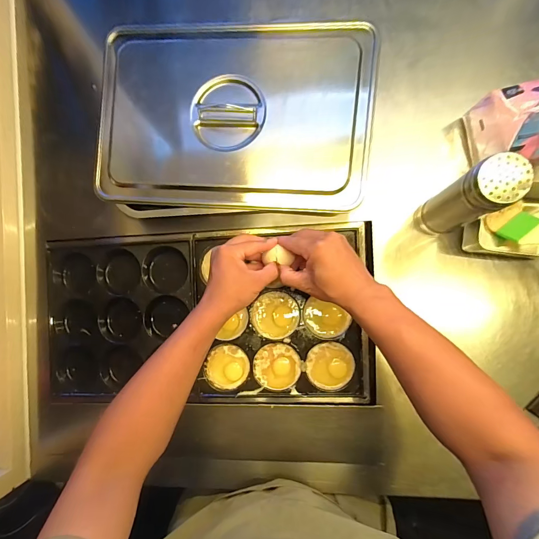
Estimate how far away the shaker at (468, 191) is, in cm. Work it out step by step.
Edges: (413, 221), (533, 167)
Physical size: about 18.5 cm
Size in pixels = sqrt((533 - 413)^2 + (221 - 167)^2) = 132 px
Focal length: about 320 px
Depth = focal length * physical size / size in pixels = 320 * 18.5 / 132 = 44.8 cm
